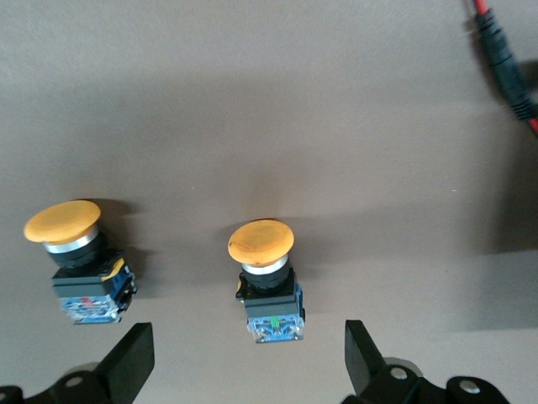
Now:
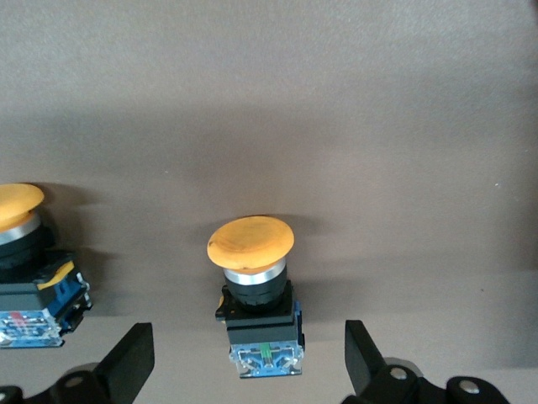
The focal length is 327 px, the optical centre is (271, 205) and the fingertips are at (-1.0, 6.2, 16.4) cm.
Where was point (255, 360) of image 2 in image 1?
[266, 329]
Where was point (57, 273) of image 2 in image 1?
[114, 268]
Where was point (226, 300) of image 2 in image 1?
[243, 285]
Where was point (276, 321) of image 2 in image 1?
[282, 300]
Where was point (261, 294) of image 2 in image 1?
[269, 280]
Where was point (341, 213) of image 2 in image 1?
[331, 215]
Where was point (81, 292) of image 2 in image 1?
[129, 280]
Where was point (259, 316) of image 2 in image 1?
[268, 296]
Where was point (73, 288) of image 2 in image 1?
[123, 277]
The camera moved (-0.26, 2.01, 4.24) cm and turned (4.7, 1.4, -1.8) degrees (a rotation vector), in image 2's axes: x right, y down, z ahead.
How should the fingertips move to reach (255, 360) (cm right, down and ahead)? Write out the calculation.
Same point in image 1: (266, 329)
Lens distortion: small
Corrected for the turn = (266, 329) rotated by (-4.7, -1.4, 1.8) degrees = (253, 360)
Shift in x = 253 - 255 = -2 px, too small to triangulate
Estimated depth ≈ 15.8 cm
Right of the camera = (x - centre x) * depth / focal length = (255 - 271) * 15.8 / 327 = -0.8 cm
Down from the camera = (y - centre y) * depth / focal length = (360 - 205) * 15.8 / 327 = 7.5 cm
Offset = (right, down, depth) - fingertips = (-0.8, 7.5, 15.8) - (-1.0, 6.2, 16.4) = (0.2, 1.3, -0.6) cm
Between the fingers? maybe
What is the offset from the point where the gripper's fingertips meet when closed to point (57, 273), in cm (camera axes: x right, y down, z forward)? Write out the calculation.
Same point in image 1: (114, 268)
Lens distortion: small
Corrected for the turn = (114, 268) rotated by (-4.7, -1.4, 1.8) degrees = (99, 292)
Shift in x = 99 - 57 = 42 px
Pixels from centre = 99 - 271 = -172 px
Depth = (focal length * move right - pixels from centre * move ahead) / shift = (327 * (-0.26) - (-172) * 4.24) / 42 = (-85.02 - (-729.28)) / 42 = 644.26 / 42 = 15.3 cm
Right of the camera = (x - centre x) * depth / focal length = (57 - 271) * 15.3 / 327 = -10.0 cm
Down from the camera = (y - centre y) * depth / focal length = (273 - 205) * 15.3 / 327 = 3.2 cm
Offset = (right, down, depth) - fingertips = (-10.0, 3.2, 15.3) - (-1.0, 6.2, 16.4) = (-9.0, -3.0, -1.1) cm
Between the fingers? no
